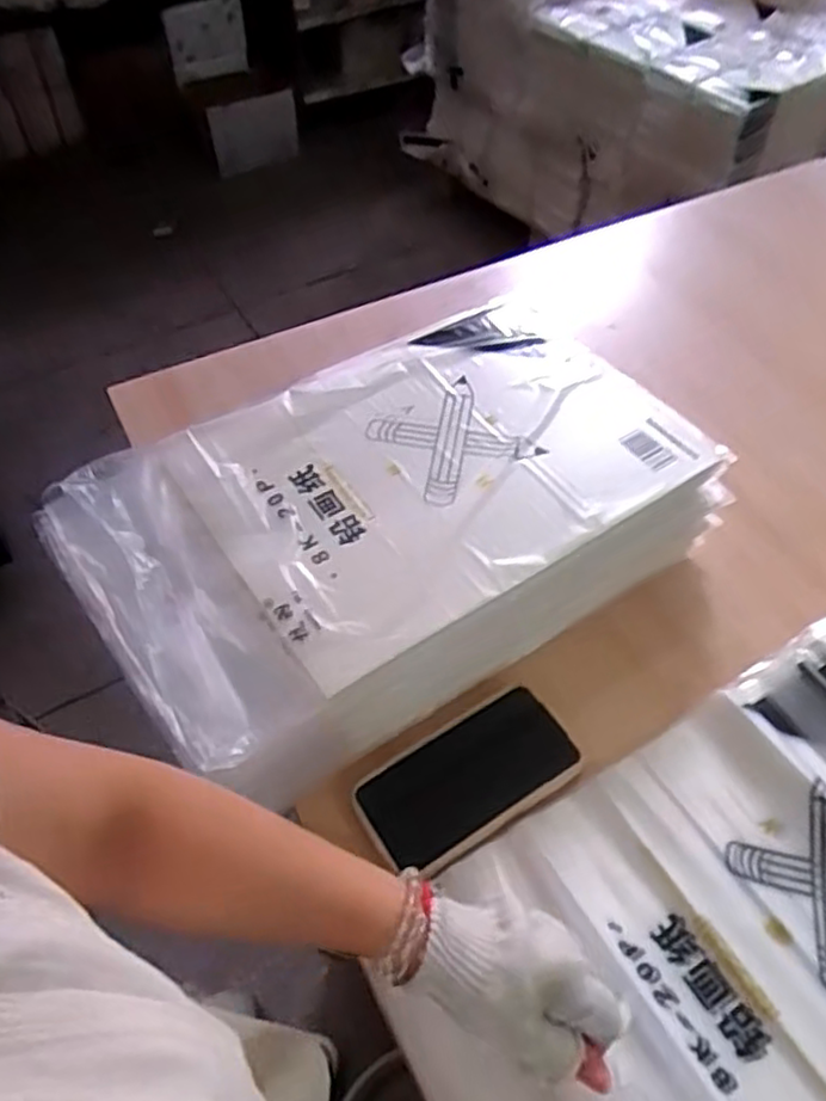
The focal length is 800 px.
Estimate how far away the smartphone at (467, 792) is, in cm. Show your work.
Edges: (374, 843), (559, 721)
Real span parallel to the image plane ≈ 16.5 cm
Span in pixels = √((559 − 374)² + (843 − 721)²) = 222 px
Depth = focal length × real span / span in pixels = 800 × 16.5 / 222 = 59.5 cm
